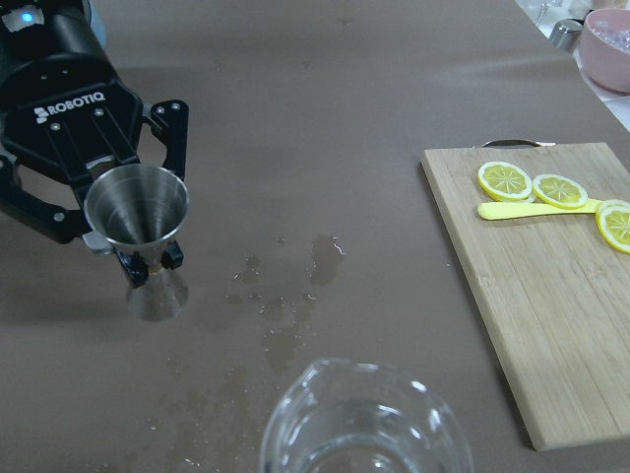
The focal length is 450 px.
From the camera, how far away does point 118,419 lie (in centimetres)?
34.4

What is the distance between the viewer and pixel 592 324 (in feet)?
1.317

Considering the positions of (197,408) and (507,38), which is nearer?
(197,408)

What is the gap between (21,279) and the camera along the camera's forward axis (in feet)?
1.356

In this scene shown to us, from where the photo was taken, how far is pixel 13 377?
358 millimetres

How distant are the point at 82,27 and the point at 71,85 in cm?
4.0

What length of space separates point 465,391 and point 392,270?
0.128m

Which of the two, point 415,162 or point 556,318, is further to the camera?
point 415,162

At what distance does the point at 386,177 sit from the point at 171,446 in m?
0.350

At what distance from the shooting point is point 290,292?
0.424 m

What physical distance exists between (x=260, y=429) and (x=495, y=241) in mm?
284

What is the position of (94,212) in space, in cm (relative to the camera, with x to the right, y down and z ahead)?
(-11.2, -1.1, 23.0)

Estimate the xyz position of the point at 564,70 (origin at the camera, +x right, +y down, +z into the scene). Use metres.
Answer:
(0.384, -0.255, 0.702)

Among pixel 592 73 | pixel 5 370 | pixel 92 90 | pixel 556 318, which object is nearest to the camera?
pixel 92 90

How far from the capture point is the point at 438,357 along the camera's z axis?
39.3 centimetres

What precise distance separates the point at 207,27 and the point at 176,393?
58.3 centimetres

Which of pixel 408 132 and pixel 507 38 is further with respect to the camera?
pixel 507 38

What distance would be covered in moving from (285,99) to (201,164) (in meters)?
0.164

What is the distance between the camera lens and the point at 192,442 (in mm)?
337

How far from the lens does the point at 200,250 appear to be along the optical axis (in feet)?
1.468

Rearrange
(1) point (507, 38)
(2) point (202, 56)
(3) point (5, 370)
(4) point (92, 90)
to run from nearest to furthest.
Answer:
(4) point (92, 90), (3) point (5, 370), (2) point (202, 56), (1) point (507, 38)

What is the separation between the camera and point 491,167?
51.4 centimetres

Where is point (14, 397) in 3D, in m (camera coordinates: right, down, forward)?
(-0.232, 0.125, 0.348)
